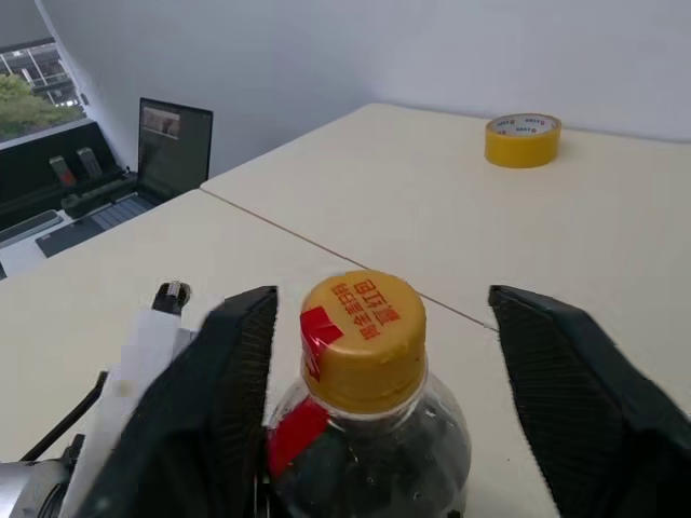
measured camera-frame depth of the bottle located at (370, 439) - 4 in
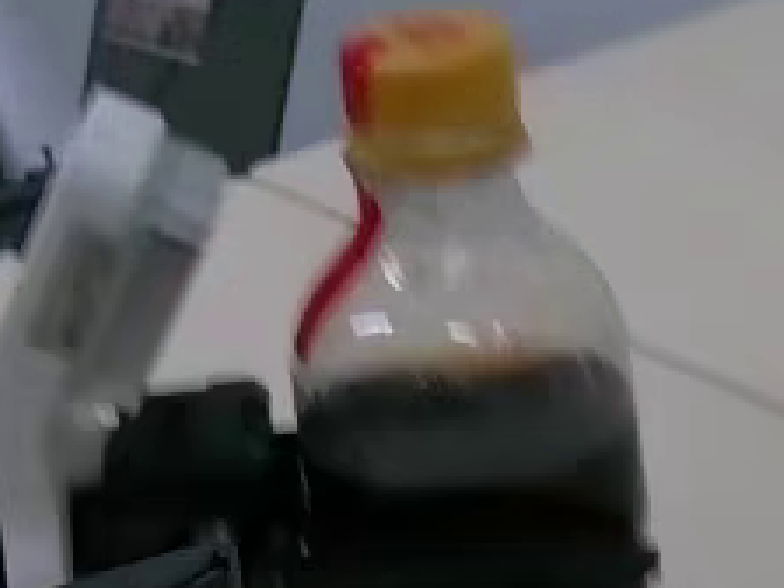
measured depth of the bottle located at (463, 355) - 10 in
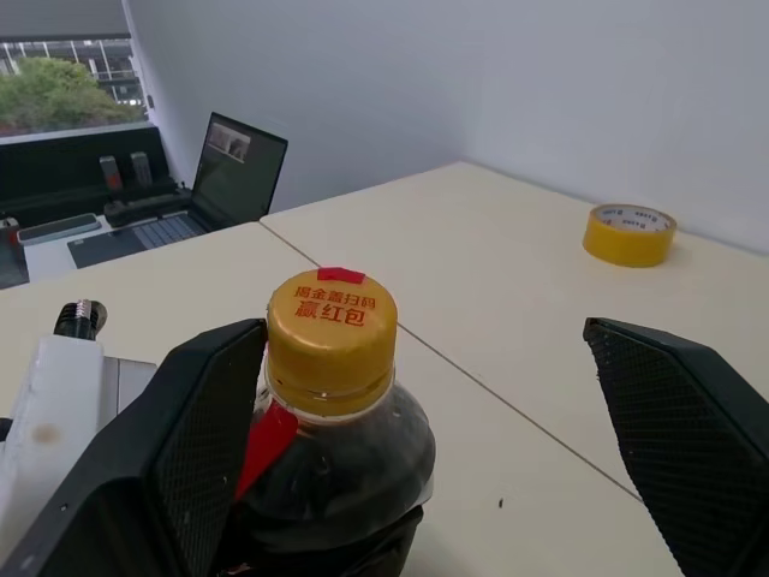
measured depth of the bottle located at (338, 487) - 4 in
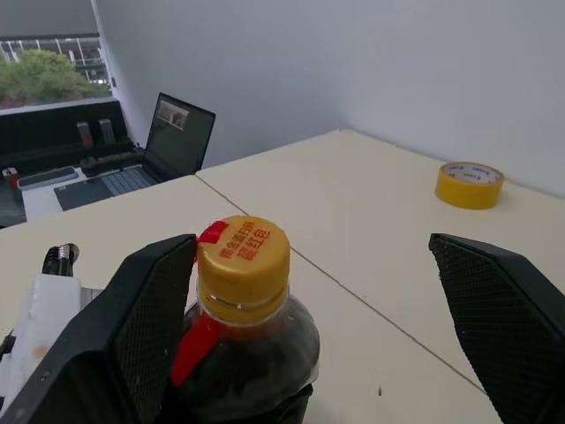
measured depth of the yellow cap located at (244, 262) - 4 in
